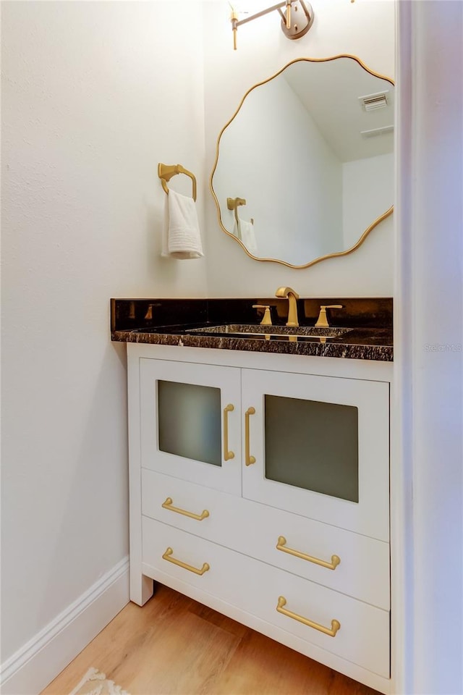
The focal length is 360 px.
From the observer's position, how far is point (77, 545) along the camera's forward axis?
1.06 m

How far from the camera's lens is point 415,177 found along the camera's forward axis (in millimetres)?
549

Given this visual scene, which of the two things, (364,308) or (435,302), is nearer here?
(435,302)

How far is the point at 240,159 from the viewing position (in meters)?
1.58

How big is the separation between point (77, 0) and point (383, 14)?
3.27 ft

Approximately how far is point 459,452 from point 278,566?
62 cm

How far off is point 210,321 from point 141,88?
92 cm

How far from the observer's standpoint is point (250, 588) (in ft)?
3.26

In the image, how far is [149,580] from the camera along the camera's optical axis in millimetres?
1243

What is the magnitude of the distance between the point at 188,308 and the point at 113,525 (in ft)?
2.81

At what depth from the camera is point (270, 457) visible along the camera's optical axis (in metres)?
0.96

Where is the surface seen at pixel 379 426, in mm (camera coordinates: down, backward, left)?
(172, -793, -324)

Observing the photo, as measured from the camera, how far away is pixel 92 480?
3.67 feet

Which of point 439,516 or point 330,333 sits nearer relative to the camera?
point 439,516

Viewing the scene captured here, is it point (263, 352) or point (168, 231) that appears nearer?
point (263, 352)

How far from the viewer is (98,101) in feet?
3.65

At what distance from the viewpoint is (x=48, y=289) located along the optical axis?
38.3 inches

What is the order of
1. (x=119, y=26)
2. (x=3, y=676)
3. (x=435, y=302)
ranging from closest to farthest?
1. (x=435, y=302)
2. (x=3, y=676)
3. (x=119, y=26)

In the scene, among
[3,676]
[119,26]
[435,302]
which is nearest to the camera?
[435,302]

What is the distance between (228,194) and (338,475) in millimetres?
1264

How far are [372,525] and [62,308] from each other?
37.8 inches

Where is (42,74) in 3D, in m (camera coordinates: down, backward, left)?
(-0.71, -0.94, 0.49)

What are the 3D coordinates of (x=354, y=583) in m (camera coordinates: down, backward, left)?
(0.55, -0.84, -0.29)
